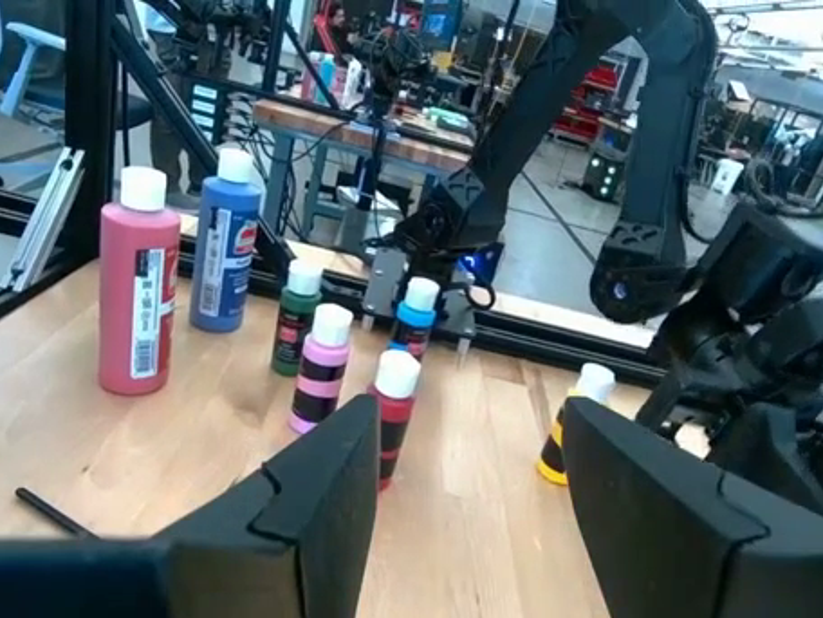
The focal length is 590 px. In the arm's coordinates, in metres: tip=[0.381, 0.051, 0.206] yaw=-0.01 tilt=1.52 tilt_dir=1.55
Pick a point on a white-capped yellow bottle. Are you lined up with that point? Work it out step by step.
White-capped yellow bottle: pixel (596, 378)
Where the gripper would land if lowered straight down: below the image
Error right in the image ≈ 0.153 m
Error up in the image ≈ 0.295 m
Image right, in the arm's axes = (cos(yaw), sin(yaw)) = (cos(-0.01), sin(-0.01)) = (1.000, -0.010)
Image up, in the arm's axes = (-sin(yaw), cos(yaw)) = (0.010, 1.000)
Move = error right × image right + error up × image up = 0.153 × (1.000, -0.010) + 0.295 × (0.010, 1.000) = (0.156, 0.293) m
Goal = tip + move = (0.381, 0.051) + (0.156, 0.293) = (0.537, 0.344) m
Length of the move = √(0.156² + 0.293²) = 0.332 m
Lined up (within 0.02 m)? 0.332 ≥ 0.02, so no
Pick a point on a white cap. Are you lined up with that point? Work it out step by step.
White cap: pixel (399, 369)
Where the gripper would land if lowered straight down: below the image
Error right in the image ≈ 0.003 m
Error up in the image ≈ 0.241 m
Image right, in the arm's axes = (cos(yaw), sin(yaw)) = (cos(-0.01), sin(-0.01)) = (1.000, -0.010)
Image up, in the arm's axes = (-sin(yaw), cos(yaw)) = (0.010, 1.000)
Move = error right × image right + error up × image up = 0.003 × (1.000, -0.010) + 0.241 × (0.010, 1.000) = (0.005, 0.241) m
Goal = tip + move = (0.381, 0.051) + (0.005, 0.241) = (0.386, 0.292) m
Length of the move = √(0.005² + 0.241²) = 0.241 m
Lined up (within 0.02 m)? 0.241 ≥ 0.02, so no
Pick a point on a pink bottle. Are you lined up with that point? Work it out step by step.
Pink bottle: pixel (139, 224)
Where the gripper would land if lowered straight down: below the image
Error right in the image ≈ -0.182 m
Error up in the image ≈ 0.279 m
Image right, in the arm's axes = (cos(yaw), sin(yaw)) = (cos(-0.01), sin(-0.01)) = (1.000, -0.010)
Image up, in the arm's axes = (-sin(yaw), cos(yaw)) = (0.010, 1.000)
Move = error right × image right + error up × image up = -0.182 × (1.000, -0.010) + 0.279 × (0.010, 1.000) = (-0.179, 0.281) m
Goal = tip + move = (0.381, 0.051) + (-0.179, 0.281) = (0.202, 0.332) m
Length of the move = √((-0.179)² + 0.281²) = 0.333 m
Lined up (within 0.02 m)? 0.333 ≥ 0.02, so no
